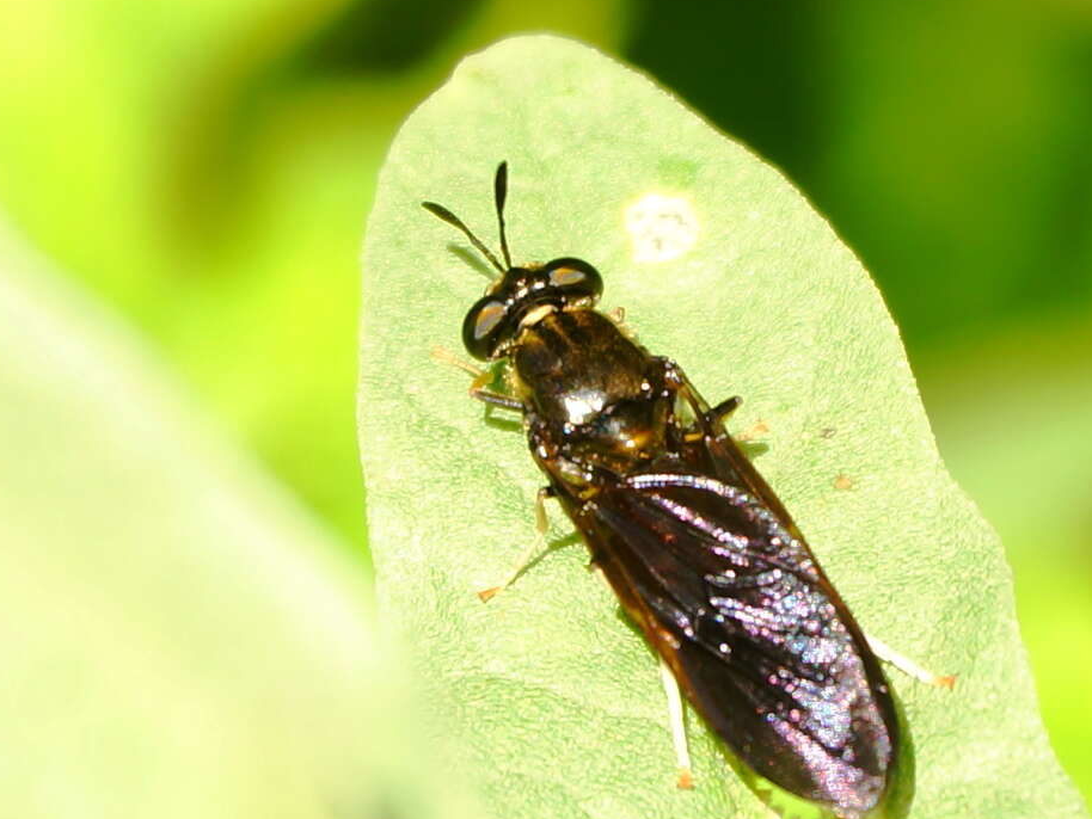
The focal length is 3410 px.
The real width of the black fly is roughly 5 millimetres.
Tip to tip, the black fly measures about 20 millimetres.
